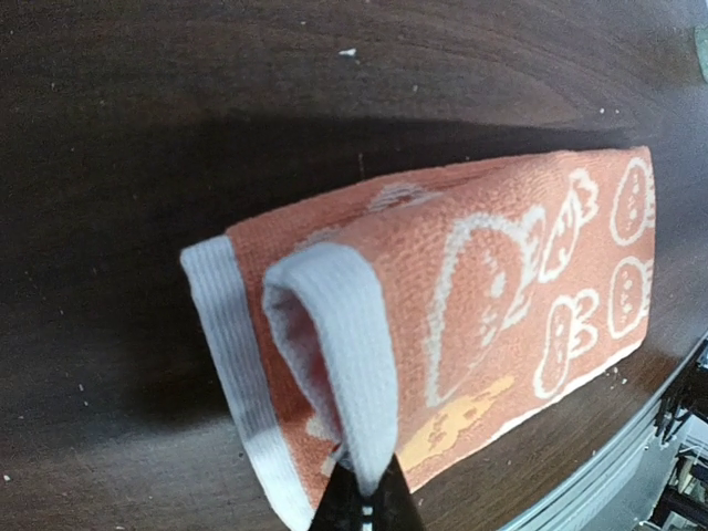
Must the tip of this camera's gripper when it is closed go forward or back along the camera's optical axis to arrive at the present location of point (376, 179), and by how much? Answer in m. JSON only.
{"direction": "forward", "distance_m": 0.021}

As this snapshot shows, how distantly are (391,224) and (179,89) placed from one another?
0.238ft

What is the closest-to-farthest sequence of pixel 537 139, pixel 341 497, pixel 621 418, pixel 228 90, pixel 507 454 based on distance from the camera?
pixel 341 497
pixel 228 90
pixel 537 139
pixel 507 454
pixel 621 418

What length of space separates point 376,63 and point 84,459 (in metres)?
0.170

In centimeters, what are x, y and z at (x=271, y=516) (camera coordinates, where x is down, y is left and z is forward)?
(9.9, 3.8, 13.0)

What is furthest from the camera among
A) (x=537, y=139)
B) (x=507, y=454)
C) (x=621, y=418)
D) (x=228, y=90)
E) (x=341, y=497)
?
(x=621, y=418)

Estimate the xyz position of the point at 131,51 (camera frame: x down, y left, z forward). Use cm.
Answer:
(-6.4, 6.7, 7.9)

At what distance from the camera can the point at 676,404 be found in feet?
1.142

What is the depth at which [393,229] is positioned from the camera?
7.8 cm

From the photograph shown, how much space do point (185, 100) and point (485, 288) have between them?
99 mm

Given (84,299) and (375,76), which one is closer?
(84,299)

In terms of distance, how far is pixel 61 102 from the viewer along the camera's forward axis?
0.240 ft

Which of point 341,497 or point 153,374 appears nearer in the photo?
point 341,497

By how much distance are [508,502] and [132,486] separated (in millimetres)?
225

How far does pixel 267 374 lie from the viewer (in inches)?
3.65

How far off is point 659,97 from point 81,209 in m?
0.365

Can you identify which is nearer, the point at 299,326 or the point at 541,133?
the point at 299,326

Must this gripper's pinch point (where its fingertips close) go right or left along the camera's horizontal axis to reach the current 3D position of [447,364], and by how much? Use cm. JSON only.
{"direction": "right", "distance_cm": 2.0}

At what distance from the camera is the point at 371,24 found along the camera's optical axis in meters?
0.108

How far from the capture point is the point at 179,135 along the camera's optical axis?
0.300ft

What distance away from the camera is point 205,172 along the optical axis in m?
0.097

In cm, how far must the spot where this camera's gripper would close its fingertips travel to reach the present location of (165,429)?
6.8

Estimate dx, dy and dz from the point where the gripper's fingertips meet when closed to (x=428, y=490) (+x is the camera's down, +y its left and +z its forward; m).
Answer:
(0.056, -0.032, 0.073)

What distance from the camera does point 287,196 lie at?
10.9 centimetres

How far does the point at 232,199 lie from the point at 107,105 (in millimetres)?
48

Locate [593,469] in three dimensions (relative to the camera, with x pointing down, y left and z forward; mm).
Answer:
(180, -214, 269)

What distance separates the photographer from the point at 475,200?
3.66 inches
